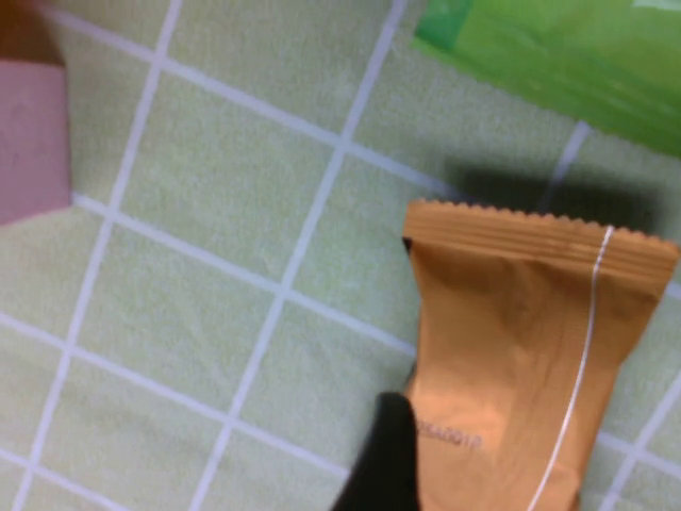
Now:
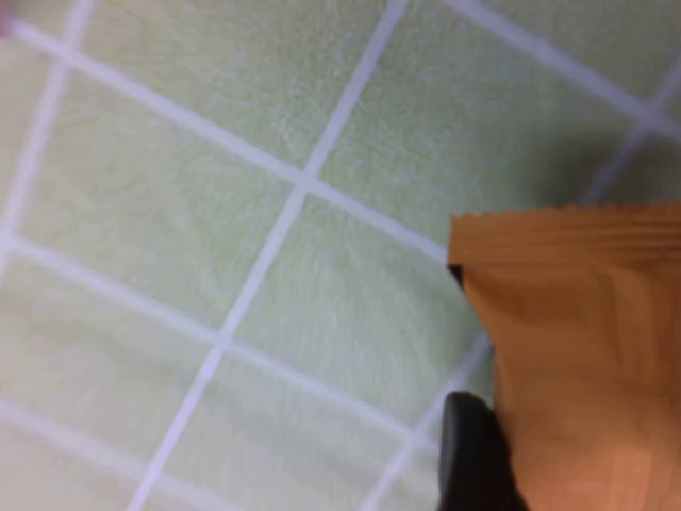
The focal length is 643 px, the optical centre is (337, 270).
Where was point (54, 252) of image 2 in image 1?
[104, 357]
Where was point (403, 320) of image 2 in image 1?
[369, 397]
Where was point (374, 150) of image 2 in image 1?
[330, 265]
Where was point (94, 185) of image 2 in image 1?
[132, 305]
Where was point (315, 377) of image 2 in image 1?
[304, 447]
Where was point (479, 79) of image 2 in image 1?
[400, 210]
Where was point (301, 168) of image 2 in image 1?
[279, 282]
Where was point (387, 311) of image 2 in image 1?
[356, 389]
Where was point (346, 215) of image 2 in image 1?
[315, 315]
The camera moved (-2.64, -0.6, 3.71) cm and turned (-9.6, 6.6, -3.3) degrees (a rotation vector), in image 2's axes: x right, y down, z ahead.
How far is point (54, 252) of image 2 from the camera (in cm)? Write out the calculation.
Same point in image 1: (104, 357)
Lens distortion: small
Without the rotation = (104, 357) rotated by (9.6, -6.6, 3.3) degrees = (16, 234)
Shift in x = 16 - 54 = -38 px
Pixels from centre = 16 - 337 = -321 px
Depth = (focal length × move right - pixels from centre × move ahead) / shift = (643 × (-2.64) - (-321) × 3.71) / (-38) = (-1697.52 - (-1190.91)) / (-38) = -506.61 / (-38) = 13.3 cm
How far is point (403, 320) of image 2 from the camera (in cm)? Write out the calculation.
Same point in image 1: (369, 397)
Lens distortion: small
Without the rotation = (369, 397) rotated by (9.6, -6.6, 3.3) degrees = (291, 287)
Shift in x = 291 - 403 = -112 px
Pixels from centre = 291 - 337 = -46 px
Depth = (focal length × move right - pixels from centre × move ahead) / shift = (643 × (-2.64) - (-46) × 3.71) / (-112) = (-1697.52 - (-170.66)) / (-112) = -1526.86 / (-112) = 13.6 cm
